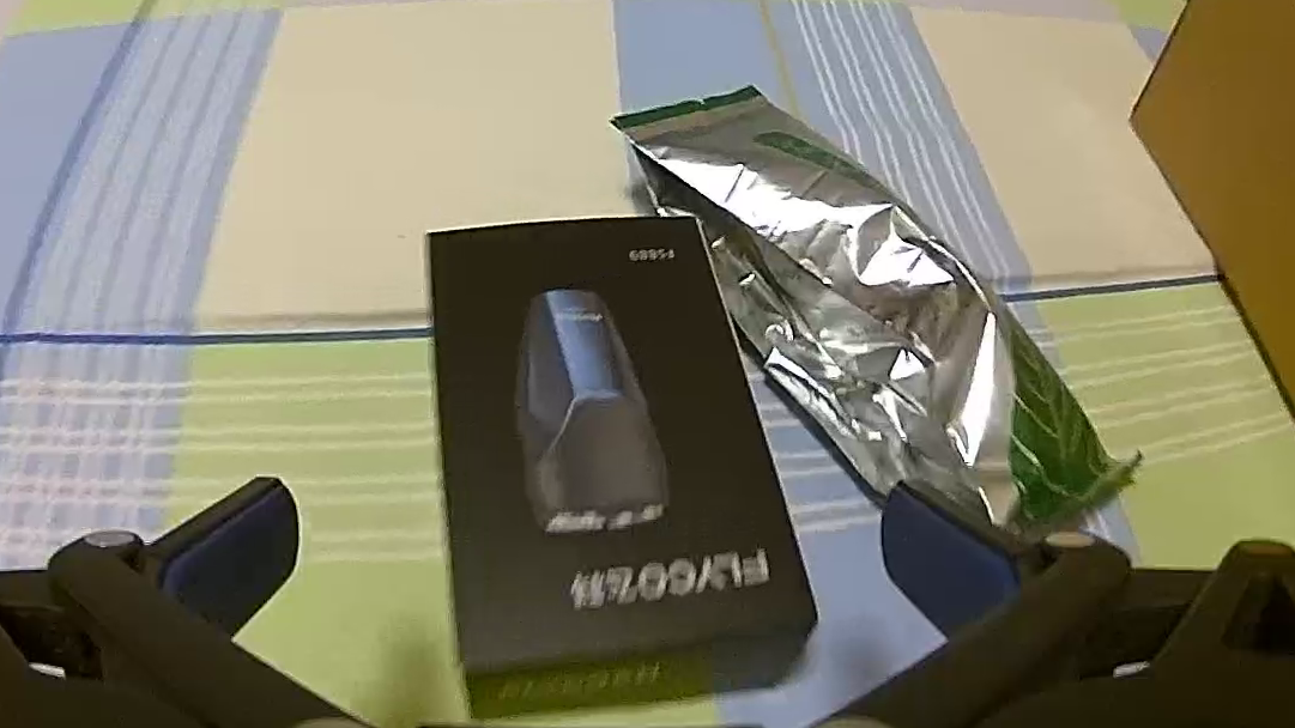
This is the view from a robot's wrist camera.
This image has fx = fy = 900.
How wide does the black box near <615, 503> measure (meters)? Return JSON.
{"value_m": 0.076}

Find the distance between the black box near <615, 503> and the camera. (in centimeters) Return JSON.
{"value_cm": 19.6}

